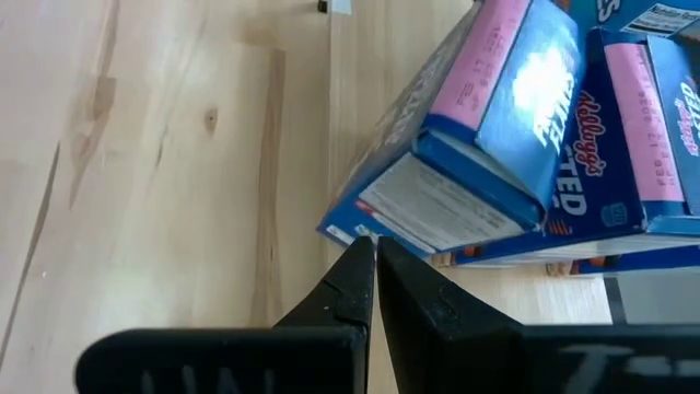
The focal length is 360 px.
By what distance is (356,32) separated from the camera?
243 millimetres

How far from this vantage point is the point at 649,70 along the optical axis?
0.12 metres

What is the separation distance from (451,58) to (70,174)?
0.22 meters

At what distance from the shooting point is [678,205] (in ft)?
0.34

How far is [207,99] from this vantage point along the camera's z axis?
24.7cm

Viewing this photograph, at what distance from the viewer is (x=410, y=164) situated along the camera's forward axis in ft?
0.30

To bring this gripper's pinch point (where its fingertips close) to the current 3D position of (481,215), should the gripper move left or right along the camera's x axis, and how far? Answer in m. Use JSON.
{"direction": "right", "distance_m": 0.025}

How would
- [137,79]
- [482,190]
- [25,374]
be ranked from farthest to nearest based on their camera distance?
[137,79] > [25,374] > [482,190]

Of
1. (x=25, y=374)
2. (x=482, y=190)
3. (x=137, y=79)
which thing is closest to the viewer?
(x=482, y=190)

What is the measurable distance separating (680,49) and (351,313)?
148 millimetres

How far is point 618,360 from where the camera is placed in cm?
3.7

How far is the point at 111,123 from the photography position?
224 mm

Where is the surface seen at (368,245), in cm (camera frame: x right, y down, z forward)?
(0.6, 1.4, 9.8)

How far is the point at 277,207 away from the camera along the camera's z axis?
0.24 metres

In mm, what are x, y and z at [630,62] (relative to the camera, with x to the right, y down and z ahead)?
(93, -43, 115)

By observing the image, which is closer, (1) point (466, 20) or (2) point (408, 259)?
(2) point (408, 259)

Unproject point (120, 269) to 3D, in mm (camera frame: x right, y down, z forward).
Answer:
(-130, 43, 202)

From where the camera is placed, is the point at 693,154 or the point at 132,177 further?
the point at 132,177

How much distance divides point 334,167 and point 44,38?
206 millimetres

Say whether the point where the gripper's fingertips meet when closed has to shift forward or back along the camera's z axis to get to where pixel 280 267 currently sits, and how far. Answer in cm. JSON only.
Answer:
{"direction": "forward", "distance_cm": 11.9}

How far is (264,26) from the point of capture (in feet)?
0.91

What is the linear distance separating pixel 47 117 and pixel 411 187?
234 millimetres

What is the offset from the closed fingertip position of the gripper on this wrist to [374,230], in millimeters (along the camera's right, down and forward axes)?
(0, -5, 32)

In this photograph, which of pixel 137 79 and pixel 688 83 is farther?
pixel 137 79

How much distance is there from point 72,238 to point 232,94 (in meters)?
0.13

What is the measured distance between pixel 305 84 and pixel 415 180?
0.654 ft

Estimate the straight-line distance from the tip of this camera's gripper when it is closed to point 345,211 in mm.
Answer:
35
